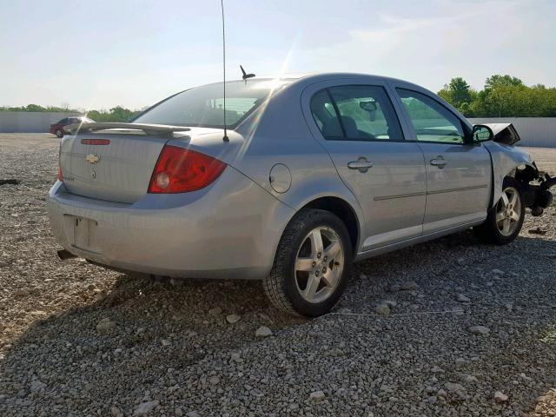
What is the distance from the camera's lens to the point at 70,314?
3.53 metres

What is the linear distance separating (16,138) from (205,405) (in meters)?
35.8

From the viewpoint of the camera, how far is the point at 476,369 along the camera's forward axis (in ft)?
8.93

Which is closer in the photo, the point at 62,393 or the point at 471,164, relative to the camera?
the point at 62,393

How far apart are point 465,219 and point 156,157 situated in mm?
3019

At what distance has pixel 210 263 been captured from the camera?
9.81 ft

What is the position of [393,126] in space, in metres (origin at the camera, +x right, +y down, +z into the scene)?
(0.88, -0.63, 4.13)

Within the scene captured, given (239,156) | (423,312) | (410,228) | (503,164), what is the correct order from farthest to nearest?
1. (503,164)
2. (410,228)
3. (423,312)
4. (239,156)

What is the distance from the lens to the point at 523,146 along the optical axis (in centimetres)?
3562

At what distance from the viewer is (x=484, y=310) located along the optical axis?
356cm

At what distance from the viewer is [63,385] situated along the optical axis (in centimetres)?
263

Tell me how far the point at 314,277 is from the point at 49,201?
179 centimetres

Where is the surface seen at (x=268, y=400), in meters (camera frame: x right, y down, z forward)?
(-0.05, 0.88, 2.46)

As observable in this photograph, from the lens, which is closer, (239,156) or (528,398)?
(528,398)

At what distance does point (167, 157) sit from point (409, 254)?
116 inches

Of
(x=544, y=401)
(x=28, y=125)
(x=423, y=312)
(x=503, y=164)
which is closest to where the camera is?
(x=544, y=401)

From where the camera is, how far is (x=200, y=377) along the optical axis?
2.66 m

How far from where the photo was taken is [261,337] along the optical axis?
10.4 ft

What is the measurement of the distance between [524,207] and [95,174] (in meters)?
4.44

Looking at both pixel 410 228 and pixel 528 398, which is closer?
pixel 528 398

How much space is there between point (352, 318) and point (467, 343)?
716 mm

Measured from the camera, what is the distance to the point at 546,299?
12.5 ft

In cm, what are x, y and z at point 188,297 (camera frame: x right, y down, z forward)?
(-63, 62, 375)
